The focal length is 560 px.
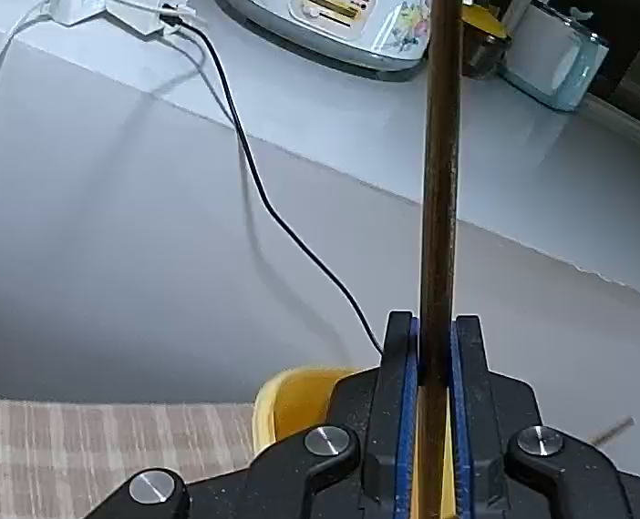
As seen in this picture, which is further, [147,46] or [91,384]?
[91,384]

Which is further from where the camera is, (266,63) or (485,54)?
(485,54)

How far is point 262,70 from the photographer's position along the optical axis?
47.3cm

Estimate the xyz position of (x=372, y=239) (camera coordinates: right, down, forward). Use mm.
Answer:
(38, -15, 407)

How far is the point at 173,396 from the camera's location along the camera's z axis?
535 mm

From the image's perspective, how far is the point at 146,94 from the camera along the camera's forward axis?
0.36m

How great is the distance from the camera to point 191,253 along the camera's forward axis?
0.43 meters

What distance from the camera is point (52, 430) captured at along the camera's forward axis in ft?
1.11

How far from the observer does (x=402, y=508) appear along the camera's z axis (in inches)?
2.87

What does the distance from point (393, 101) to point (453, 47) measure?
1.593 feet

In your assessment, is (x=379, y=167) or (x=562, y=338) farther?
(x=562, y=338)

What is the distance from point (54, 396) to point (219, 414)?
0.27 meters

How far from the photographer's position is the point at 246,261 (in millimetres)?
435

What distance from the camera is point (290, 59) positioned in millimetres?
525

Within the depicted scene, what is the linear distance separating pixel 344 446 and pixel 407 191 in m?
0.33

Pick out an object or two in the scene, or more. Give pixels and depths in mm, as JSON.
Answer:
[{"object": "brown chopstick", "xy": [441, 179], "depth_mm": 93}, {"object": "white ledge", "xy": [336, 125], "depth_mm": 441}]

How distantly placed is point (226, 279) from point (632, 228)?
0.43 metres

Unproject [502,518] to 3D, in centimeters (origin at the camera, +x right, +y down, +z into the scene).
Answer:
(2.3, 3.6, 6.8)
